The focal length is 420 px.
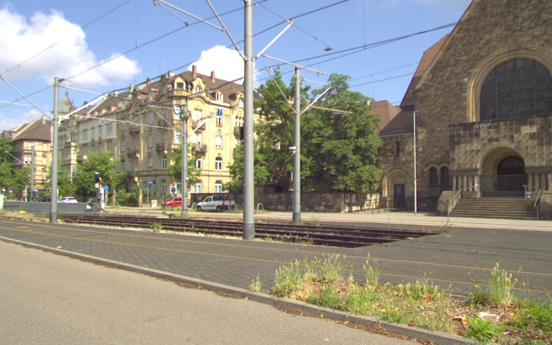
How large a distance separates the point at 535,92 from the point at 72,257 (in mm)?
34191

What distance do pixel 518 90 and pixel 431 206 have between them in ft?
37.6

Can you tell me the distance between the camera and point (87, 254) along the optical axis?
9412 mm

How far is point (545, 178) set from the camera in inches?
1080

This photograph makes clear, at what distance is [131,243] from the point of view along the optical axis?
1175 centimetres

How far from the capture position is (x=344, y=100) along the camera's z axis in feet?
120

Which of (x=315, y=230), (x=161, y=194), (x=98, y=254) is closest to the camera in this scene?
(x=98, y=254)

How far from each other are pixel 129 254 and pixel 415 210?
25876 millimetres

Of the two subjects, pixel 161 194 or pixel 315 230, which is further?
pixel 161 194

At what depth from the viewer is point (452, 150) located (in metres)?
31.6

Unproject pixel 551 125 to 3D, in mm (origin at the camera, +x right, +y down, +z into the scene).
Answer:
(18412, -3036, 27226)

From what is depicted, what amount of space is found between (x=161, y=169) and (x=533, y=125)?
2036 inches

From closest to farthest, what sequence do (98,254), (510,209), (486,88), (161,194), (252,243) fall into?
(98,254)
(252,243)
(510,209)
(486,88)
(161,194)

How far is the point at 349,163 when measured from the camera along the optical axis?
112 feet

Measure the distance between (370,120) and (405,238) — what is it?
2268 centimetres

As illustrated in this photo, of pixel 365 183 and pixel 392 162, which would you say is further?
pixel 392 162

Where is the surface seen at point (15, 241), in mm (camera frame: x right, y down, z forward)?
(-7598, 1968, 12417)

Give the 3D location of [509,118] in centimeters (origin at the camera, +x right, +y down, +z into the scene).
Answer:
(1875, -420, 3288)

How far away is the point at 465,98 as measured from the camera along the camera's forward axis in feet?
114

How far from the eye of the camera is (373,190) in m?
36.2

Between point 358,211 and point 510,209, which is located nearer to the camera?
point 510,209

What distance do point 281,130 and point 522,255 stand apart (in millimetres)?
33718

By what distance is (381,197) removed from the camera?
39564 mm
